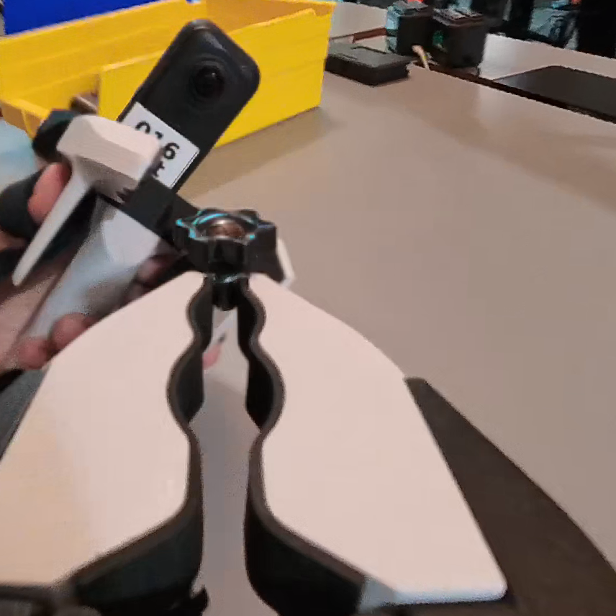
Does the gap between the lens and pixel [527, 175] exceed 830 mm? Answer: no
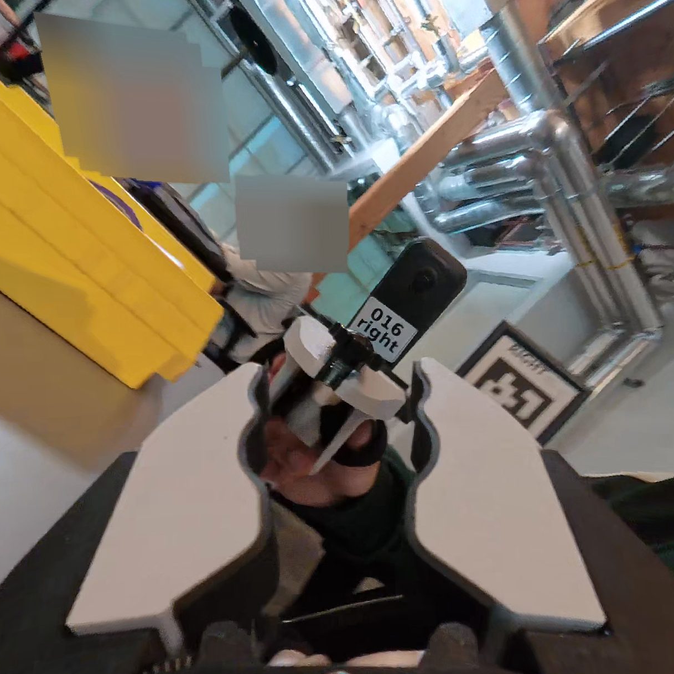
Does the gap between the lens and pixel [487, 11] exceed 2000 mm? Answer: yes
